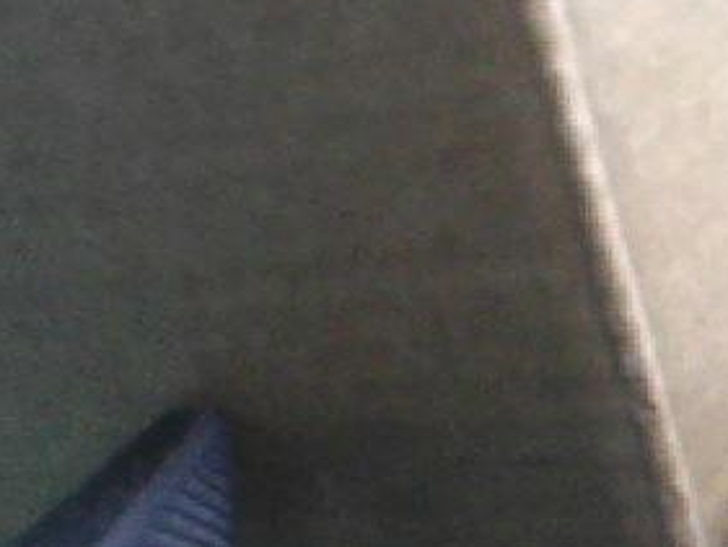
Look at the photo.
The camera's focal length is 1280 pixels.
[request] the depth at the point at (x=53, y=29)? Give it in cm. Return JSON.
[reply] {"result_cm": 10.9}
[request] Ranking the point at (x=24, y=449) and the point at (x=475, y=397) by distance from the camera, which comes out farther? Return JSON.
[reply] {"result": "point at (x=24, y=449)"}
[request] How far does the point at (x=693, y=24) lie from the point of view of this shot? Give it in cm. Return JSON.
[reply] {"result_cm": 10.2}
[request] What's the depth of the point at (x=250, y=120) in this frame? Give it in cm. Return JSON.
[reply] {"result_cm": 10.3}
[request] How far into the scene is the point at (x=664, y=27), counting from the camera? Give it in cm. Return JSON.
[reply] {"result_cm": 9.8}
